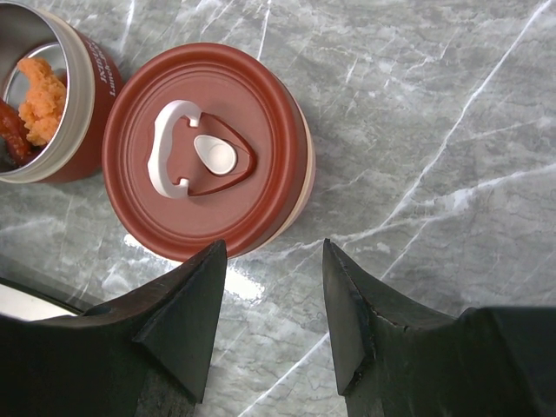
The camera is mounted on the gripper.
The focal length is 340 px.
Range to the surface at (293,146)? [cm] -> about 16.1 centimetres
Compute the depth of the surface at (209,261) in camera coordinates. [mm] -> about 120 millimetres
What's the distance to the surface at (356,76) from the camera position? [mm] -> about 224 millimetres
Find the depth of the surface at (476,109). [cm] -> about 20.9 centimetres
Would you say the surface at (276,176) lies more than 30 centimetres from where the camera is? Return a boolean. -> false
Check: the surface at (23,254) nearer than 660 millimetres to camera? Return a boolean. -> true
